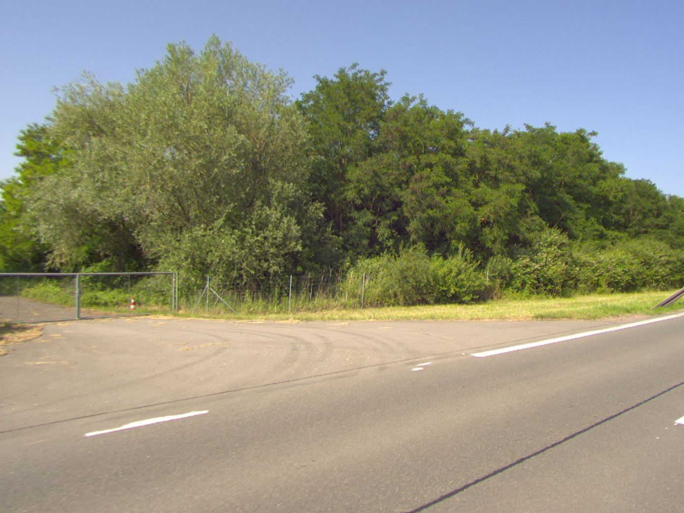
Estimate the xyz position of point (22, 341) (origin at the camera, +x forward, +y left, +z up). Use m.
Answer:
(12.29, 7.87, -2.01)

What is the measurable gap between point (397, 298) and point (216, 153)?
32.8ft

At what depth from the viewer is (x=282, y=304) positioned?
65.0 feet

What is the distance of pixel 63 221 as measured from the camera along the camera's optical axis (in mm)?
22541

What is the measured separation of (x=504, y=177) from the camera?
99.7 feet

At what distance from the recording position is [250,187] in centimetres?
2159

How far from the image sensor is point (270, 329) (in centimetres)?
1304

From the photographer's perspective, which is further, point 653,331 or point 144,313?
point 144,313

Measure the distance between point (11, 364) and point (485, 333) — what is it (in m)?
9.10

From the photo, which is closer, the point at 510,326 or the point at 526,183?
the point at 510,326

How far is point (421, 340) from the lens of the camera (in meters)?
9.82

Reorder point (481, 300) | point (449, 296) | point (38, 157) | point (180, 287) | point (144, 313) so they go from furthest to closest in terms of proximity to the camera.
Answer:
point (38, 157)
point (481, 300)
point (449, 296)
point (180, 287)
point (144, 313)

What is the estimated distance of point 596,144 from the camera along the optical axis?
3709 centimetres

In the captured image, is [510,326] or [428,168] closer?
[510,326]

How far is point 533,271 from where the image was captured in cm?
2709

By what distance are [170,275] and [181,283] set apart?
2.13ft

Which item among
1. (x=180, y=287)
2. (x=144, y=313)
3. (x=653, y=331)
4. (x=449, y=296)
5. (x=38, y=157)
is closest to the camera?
(x=653, y=331)

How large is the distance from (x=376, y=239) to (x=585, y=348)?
20941 mm

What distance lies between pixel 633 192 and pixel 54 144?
133 feet

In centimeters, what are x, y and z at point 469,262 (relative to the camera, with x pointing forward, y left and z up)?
(2456, -652, -30)

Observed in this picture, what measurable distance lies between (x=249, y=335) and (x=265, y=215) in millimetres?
9308

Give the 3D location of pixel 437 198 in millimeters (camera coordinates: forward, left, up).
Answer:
(24870, -4921, 2879)

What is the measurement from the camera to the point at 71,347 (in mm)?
10845
